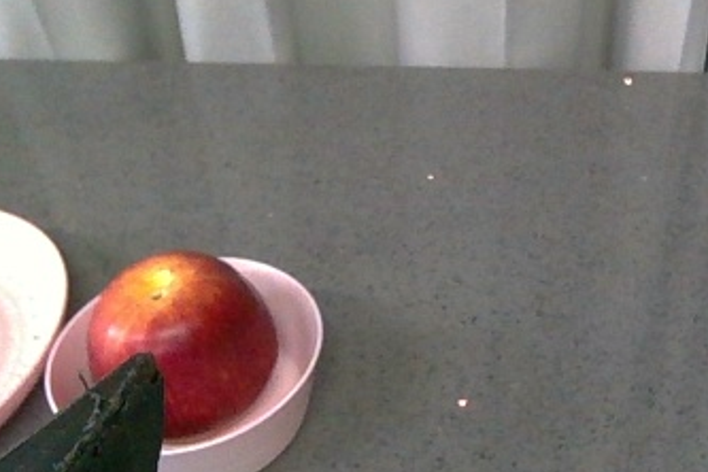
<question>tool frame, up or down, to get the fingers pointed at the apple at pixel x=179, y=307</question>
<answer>In the gripper's own frame, pointing straight at the apple at pixel x=179, y=307 requires the gripper to move down.</answer>
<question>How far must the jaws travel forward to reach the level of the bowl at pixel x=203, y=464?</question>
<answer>0.165 metres in the pointing direction.</answer>
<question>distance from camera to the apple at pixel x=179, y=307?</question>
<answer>Its depth is about 0.342 metres.</answer>
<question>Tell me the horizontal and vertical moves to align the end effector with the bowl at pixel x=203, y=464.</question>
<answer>Adjust 0.106 metres to the left and 0.199 metres down.</answer>
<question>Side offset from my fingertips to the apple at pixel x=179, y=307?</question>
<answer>Looks like 0.115 metres to the left.</answer>
